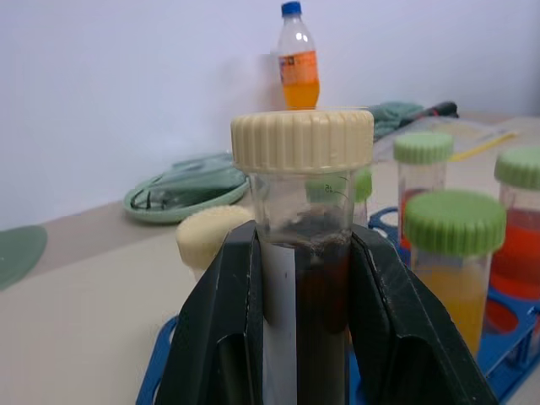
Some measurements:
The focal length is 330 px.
[request] From this vantage point, how far off is the spot at (330, 281)?
[reply] Approximately 77 mm
[request] What's the depth of the spot at (416, 192) in this frame?
[reply] Approximately 212 mm
[request] Of the spot at (488, 231) and the spot at (294, 237), is the latter farther from the camera? Write 1 for yes and 0 for no.
[reply] 0
[request] What depth does the camera see the spot at (110, 198) at?
[reply] Approximately 558 mm
